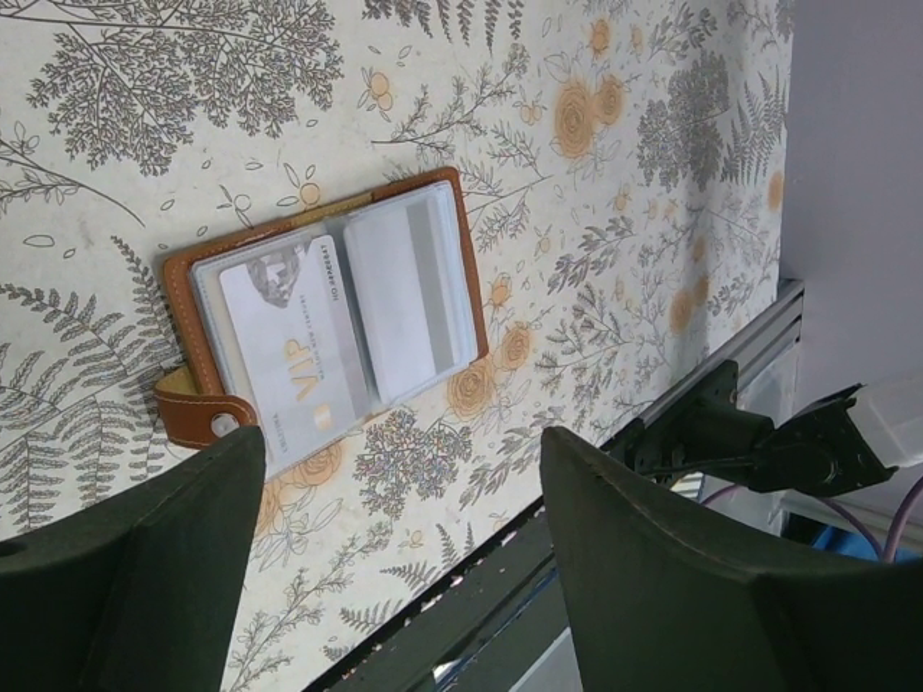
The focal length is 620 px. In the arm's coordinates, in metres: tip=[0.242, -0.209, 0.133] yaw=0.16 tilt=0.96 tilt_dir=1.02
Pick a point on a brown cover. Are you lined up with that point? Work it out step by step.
Brown cover: at (192, 400)
Going straight down, the gripper lands at: (196, 357)
Gap right in the picture ≈ -0.009 m
Gap up in the picture ≈ -0.012 m
Picture right, in the arm's axes = (cos(yaw), sin(yaw)) = (cos(0.16), sin(0.16)) = (0.987, 0.159)
Picture up, in the arm's axes = (-sin(yaw), cos(yaw)) = (-0.159, 0.987)
Move = gap right × picture right + gap up × picture up = -0.009 × (0.987, 0.159) + (-0.012) × (-0.159, 0.987) = (-0.007, -0.013) m
Goal = tip + move = (0.242, -0.209) + (-0.007, -0.013) = (0.235, -0.222) m
Distance to move = √((-0.007)² + (-0.013)²) = 0.015 m
Lined up (within 0.02 m)? 0.015 < 0.02, so yes
